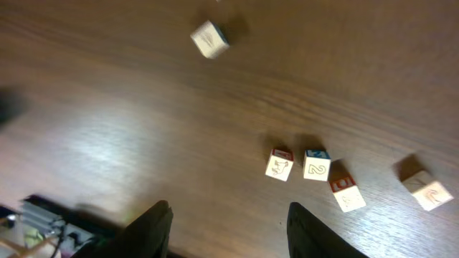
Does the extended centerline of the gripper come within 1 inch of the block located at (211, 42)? Nope
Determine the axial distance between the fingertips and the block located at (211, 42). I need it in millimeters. 238 millimeters
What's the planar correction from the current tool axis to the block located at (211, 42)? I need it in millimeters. Left: 22 millimeters, up: 48 millimeters
